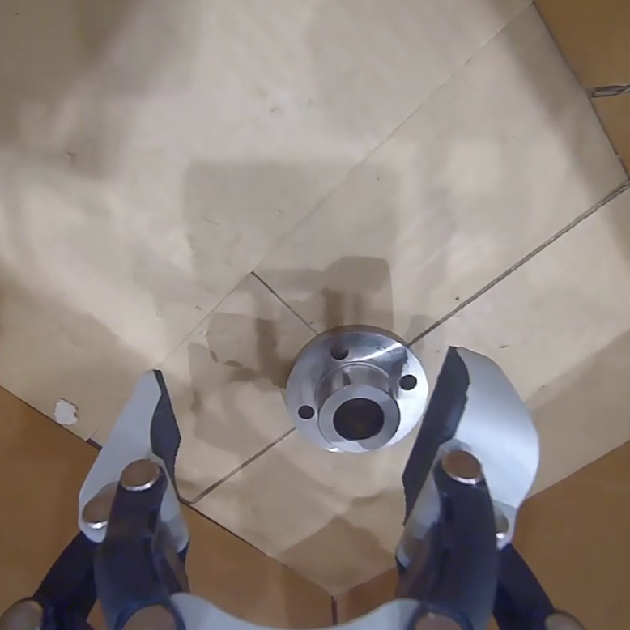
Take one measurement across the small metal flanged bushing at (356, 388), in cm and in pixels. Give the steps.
Real size ≈ 4.7 cm
Edge pixels: (356, 325), (356, 452)
Apparent size = 452 − 325 = 127 px
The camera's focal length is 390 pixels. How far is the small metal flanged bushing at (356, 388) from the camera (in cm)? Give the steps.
Distance = focal length × real size ÷ apparent size = 390 × 4.7 ÷ 127 = 14.4 cm
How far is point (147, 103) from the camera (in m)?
0.108
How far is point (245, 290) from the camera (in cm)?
13.7
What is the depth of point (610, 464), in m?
0.173
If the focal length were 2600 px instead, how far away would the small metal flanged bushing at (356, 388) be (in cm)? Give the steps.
Distance = focal length × real size ÷ apparent size = 2600 × 4.7 ÷ 127 = 96.2 cm
